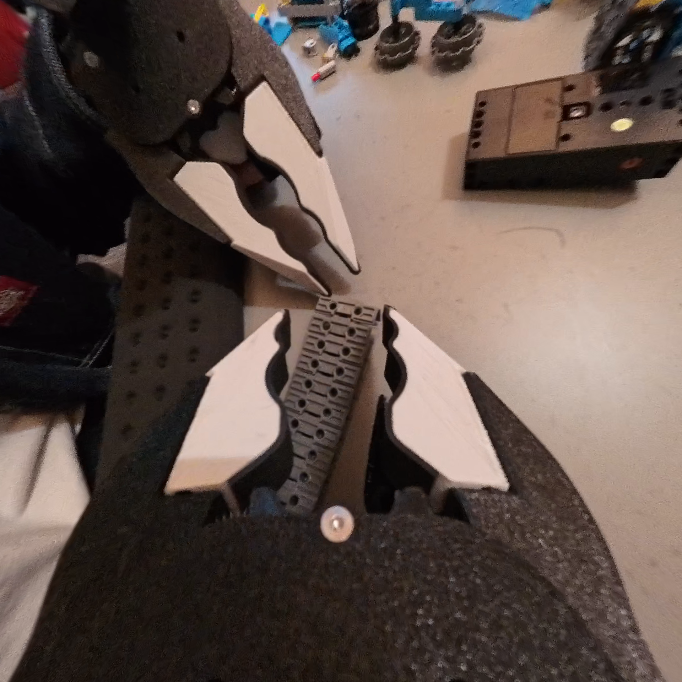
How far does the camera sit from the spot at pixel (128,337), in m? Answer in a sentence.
Its depth is about 0.203 metres.
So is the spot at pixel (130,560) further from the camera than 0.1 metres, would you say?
No.
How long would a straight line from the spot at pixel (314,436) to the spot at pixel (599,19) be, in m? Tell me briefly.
Roughly 0.299 metres in a straight line.
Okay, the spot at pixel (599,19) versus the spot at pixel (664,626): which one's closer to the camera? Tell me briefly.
Looks like the spot at pixel (664,626).
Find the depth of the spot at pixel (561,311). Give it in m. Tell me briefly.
Close to 0.163 metres.
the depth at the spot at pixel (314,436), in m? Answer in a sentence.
The depth is 0.159 metres.
